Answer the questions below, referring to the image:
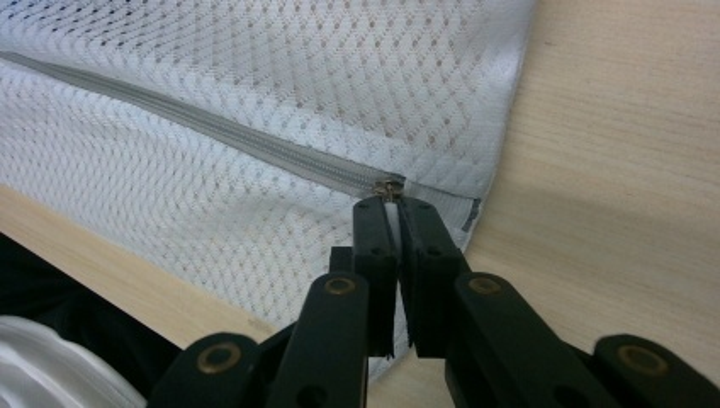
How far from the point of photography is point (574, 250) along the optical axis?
12.0 cm

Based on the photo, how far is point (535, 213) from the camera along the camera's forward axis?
0.408 ft

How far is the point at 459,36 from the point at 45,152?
23.7 centimetres

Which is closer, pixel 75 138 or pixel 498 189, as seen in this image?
pixel 498 189

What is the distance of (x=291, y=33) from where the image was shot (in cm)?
15.3

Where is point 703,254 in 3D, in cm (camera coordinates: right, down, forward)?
(10.1, 1.5, 10.8)

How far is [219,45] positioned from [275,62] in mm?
30

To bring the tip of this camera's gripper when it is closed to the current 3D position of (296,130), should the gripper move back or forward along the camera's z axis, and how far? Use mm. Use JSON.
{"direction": "forward", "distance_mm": 38}

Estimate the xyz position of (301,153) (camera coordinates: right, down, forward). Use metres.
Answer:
(-0.023, -0.020, 0.149)

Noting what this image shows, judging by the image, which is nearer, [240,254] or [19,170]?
[240,254]

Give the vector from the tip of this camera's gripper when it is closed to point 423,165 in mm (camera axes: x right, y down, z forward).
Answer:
(12, -19, 9)

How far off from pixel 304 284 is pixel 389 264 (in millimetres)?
88

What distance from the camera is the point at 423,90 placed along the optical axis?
0.441 ft

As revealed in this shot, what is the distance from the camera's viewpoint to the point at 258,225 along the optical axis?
0.164 metres

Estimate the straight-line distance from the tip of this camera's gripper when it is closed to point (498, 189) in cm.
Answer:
4.4

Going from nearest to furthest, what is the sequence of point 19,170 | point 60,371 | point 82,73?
point 82,73, point 19,170, point 60,371

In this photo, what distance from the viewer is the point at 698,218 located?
0.356 ft

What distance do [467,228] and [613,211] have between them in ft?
0.148

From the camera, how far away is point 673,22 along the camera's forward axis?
110mm

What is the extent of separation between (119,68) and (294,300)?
144 mm

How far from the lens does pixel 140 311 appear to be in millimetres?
195

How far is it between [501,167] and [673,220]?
5.2 cm

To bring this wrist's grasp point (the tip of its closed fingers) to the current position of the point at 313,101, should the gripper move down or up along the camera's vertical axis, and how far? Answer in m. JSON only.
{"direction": "up", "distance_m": 0.048}

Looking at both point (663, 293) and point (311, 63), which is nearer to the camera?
point (663, 293)

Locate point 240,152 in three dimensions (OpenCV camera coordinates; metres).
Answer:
(-0.053, -0.023, 0.163)

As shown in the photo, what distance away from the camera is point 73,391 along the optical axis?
0.248 m

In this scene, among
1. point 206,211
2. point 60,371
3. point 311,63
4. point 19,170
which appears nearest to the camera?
point 311,63
